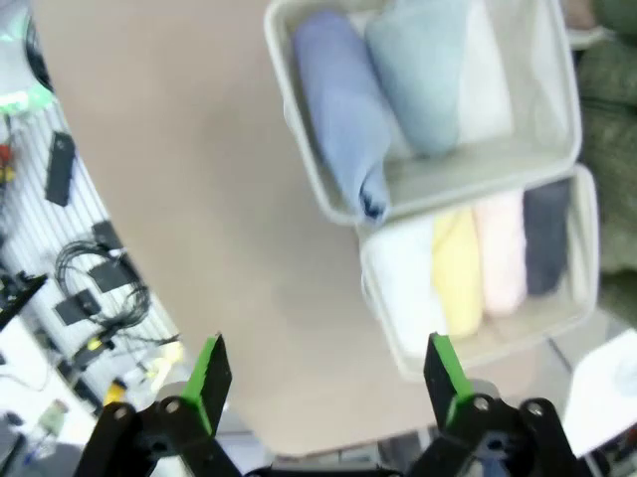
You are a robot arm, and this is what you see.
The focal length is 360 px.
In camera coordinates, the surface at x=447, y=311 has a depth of 0.438 metres.
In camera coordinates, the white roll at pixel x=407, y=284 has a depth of 0.390 metres.
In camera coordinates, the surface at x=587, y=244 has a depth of 0.363 metres.
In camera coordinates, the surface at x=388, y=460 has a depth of 2.133 metres.
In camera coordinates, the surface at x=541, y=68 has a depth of 0.302 metres.
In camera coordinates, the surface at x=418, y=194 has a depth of 0.344 metres.
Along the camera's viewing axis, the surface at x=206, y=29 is 0.371 metres out.
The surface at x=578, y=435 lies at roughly 0.791 metres from the camera.
